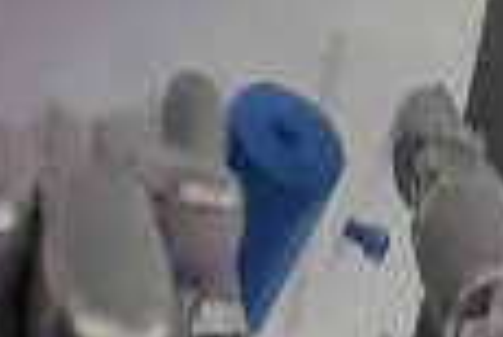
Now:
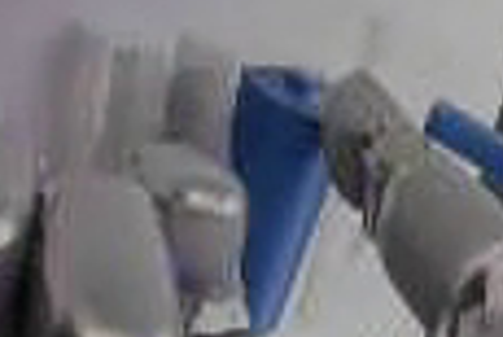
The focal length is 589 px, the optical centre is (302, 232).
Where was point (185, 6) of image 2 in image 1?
[162, 66]
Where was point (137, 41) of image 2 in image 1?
[116, 109]
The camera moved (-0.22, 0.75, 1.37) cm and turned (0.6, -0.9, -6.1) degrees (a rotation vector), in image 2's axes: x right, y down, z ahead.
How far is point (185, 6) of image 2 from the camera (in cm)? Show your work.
Match in image 1: (162, 66)
Lens distortion: too large to triangulate
Depth ≈ 14.5 cm
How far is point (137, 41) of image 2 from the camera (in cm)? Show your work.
Match in image 1: (116, 109)
Lens distortion: too large to triangulate
Depth ≈ 13.8 cm
